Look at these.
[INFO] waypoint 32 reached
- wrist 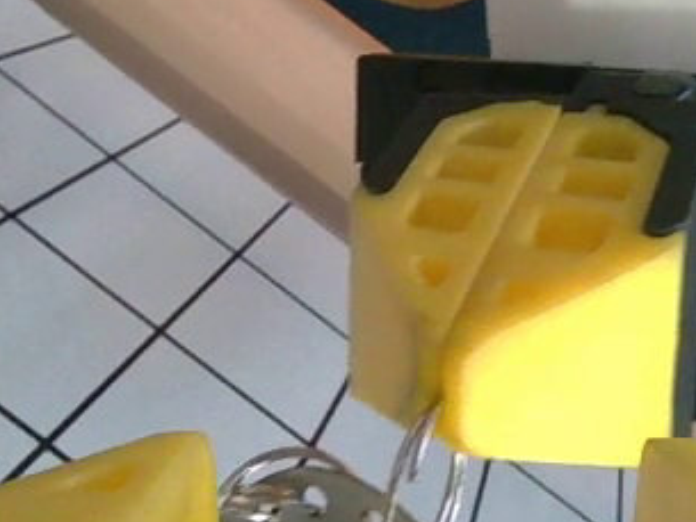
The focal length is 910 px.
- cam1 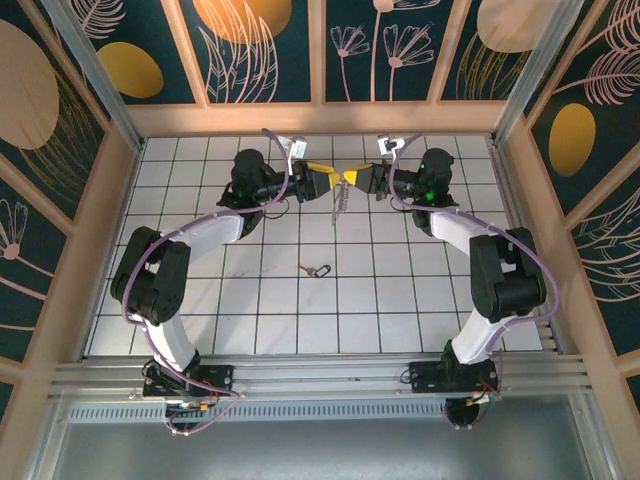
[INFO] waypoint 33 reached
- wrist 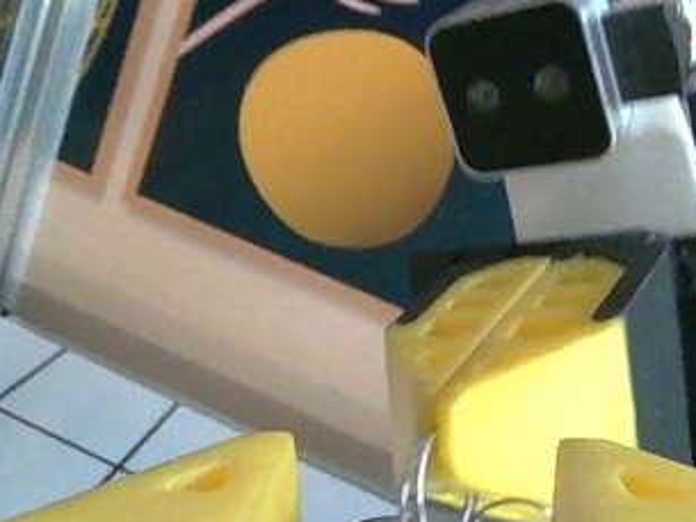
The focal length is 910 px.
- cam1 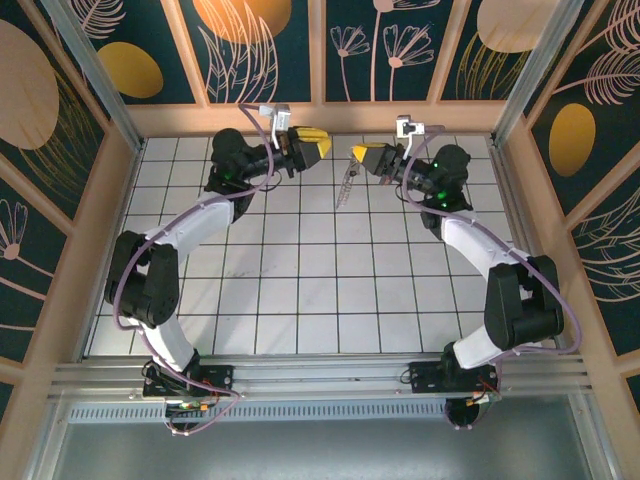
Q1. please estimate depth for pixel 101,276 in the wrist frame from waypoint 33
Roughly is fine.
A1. 32 inches.

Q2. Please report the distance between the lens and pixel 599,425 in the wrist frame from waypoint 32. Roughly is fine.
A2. 5 inches.

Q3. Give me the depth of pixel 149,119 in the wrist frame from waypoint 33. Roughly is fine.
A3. 30 inches.

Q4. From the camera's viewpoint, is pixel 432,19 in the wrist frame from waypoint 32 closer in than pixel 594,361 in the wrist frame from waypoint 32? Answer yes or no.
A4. No.

